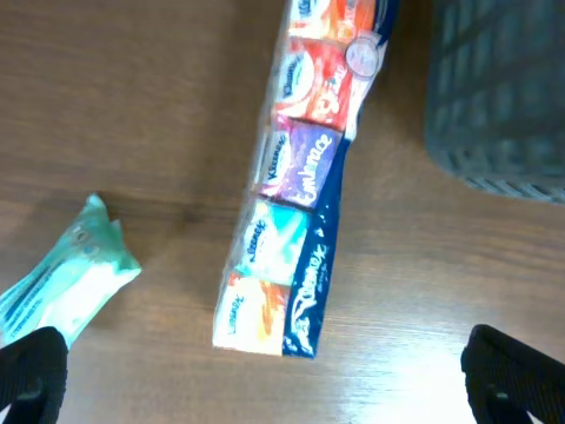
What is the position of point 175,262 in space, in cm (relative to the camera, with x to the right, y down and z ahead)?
(-8.4, 4.0, 30.3)

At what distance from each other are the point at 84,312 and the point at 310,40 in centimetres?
23.7

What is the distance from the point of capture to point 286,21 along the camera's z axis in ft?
0.852

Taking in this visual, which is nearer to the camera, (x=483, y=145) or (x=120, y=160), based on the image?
(x=483, y=145)

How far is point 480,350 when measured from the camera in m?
0.087

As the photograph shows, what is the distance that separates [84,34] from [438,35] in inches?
10.70

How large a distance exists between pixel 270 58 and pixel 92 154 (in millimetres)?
157

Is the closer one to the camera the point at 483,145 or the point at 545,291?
the point at 483,145

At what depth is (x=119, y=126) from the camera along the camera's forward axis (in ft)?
0.954

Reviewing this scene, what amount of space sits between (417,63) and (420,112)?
0.136 ft

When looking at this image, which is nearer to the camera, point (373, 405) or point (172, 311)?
point (172, 311)

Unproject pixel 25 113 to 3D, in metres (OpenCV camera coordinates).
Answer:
(-0.191, -0.073, 0.280)

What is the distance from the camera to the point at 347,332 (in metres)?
0.328

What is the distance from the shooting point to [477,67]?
23.4 centimetres

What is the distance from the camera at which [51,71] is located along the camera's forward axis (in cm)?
28.1

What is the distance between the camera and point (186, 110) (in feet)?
0.975

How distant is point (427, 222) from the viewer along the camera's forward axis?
13.08 inches
